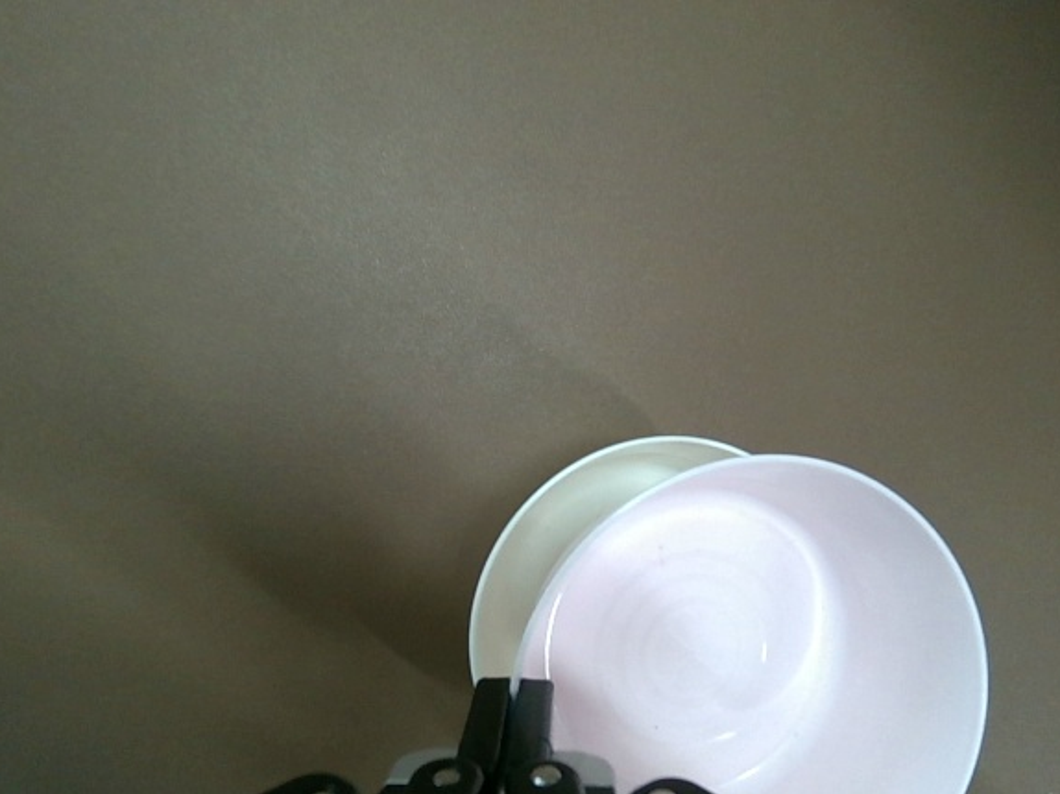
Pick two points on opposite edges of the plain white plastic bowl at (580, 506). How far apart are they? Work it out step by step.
True span ≈ 9.9 cm
Edge pixels: (468, 634), (680, 436)
Apparent span = sqrt((680 - 468)^2 + (634 - 436)^2) = 290 px
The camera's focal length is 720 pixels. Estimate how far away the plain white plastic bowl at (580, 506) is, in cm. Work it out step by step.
Distance = focal length * true span / apparent span = 720 * 9.9 / 290 = 24.6 cm
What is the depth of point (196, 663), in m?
0.230
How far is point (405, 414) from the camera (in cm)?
23.6
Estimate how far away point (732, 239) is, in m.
0.253
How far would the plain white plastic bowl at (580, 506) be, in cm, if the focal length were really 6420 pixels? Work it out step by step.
Distance = focal length * true span / apparent span = 6420 * 9.9 / 290 = 219.2 cm
